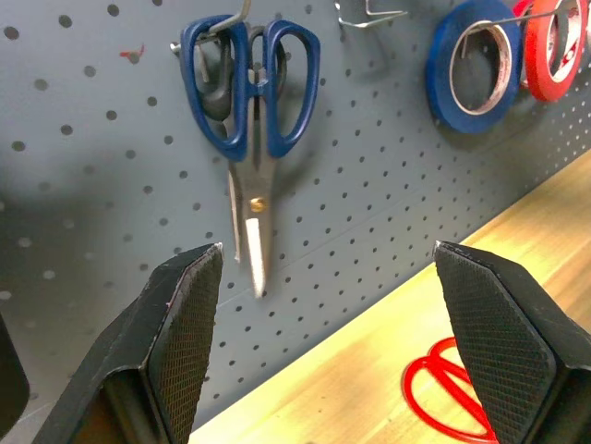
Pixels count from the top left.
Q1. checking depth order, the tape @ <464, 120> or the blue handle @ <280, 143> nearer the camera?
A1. blue handle

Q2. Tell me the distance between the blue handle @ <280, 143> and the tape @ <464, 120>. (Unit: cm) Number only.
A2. 21.4

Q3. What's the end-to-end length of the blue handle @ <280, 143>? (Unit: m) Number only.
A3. 0.074

